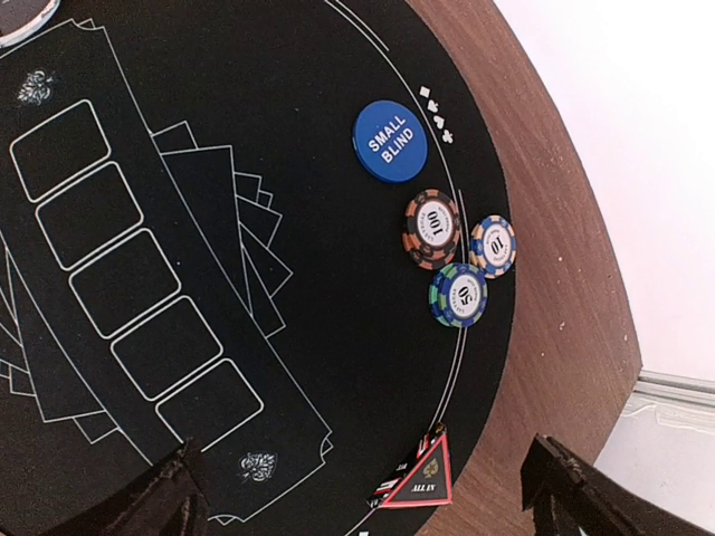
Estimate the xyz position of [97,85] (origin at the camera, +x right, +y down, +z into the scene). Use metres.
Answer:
(-0.125, -0.085, 0.135)

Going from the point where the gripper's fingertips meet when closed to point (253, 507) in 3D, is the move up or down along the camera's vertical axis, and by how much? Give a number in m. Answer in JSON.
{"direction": "down", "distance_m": 0.077}

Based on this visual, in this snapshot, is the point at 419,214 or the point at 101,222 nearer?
the point at 101,222

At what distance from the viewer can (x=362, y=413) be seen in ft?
0.664

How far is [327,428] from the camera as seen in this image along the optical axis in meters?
0.192

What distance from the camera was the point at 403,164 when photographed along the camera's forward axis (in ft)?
0.691

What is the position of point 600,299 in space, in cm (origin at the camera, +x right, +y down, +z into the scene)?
(24.4, 3.6, 33.6)

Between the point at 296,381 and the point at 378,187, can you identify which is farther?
the point at 378,187

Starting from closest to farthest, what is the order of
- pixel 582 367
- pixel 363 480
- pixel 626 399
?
1. pixel 363 480
2. pixel 582 367
3. pixel 626 399

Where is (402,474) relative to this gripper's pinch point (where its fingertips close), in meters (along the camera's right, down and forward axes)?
(0.023, 0.074, 0.116)

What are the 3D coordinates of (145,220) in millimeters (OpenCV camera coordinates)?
(-97, -20, 150)

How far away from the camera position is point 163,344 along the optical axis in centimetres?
15.4

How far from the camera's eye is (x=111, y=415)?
140 millimetres

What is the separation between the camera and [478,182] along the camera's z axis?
244mm

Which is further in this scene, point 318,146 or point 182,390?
point 318,146

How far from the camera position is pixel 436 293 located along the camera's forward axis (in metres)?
0.222

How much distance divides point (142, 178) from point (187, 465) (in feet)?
0.412

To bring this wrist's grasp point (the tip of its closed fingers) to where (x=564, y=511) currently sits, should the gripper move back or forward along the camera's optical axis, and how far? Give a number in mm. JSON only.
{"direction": "back", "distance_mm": 20}

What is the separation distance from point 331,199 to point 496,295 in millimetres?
135

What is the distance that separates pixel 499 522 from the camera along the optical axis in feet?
0.893

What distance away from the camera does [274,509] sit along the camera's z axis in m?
0.176

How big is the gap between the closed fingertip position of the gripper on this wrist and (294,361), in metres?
0.099

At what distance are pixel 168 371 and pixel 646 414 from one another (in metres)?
0.582

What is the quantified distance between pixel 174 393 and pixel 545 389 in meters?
0.284

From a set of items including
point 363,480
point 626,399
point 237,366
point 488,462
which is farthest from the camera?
point 626,399

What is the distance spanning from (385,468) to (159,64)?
257mm

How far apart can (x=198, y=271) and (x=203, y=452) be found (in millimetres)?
90
